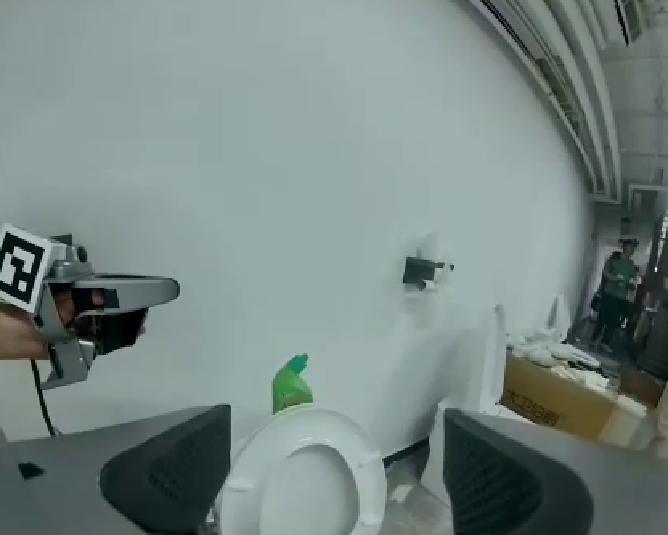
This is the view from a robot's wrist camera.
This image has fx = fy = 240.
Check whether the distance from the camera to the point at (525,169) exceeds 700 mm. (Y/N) Y
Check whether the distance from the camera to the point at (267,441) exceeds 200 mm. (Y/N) Y
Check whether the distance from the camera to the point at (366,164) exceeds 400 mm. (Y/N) Y
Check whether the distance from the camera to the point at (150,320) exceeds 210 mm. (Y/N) Y
